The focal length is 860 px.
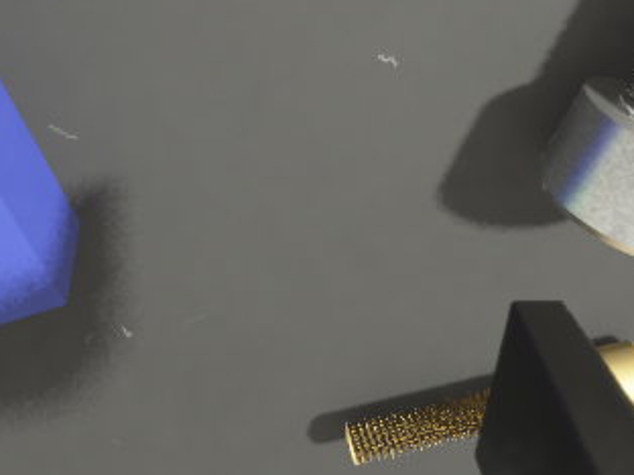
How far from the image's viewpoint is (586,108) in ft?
0.477

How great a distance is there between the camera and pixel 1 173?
133 mm

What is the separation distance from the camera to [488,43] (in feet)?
0.500

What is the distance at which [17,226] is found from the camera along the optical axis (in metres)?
0.134

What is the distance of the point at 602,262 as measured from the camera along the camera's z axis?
18.7 centimetres

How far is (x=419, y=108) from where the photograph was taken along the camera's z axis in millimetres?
159

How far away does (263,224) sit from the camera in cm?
17.0

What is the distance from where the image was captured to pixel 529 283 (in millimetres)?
188
